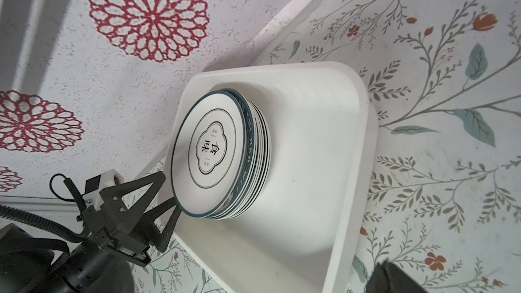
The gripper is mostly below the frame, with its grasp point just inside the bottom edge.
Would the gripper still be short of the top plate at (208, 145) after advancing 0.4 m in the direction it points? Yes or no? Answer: No.
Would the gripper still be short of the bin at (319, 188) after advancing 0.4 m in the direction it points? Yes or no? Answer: No.
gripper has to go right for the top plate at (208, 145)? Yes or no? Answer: No.
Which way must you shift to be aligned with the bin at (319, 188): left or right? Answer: right
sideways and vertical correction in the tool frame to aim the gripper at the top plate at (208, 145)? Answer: Left by 0.083 m / down by 0.109 m.
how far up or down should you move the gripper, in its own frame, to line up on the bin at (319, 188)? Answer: Down by 0.101 m.
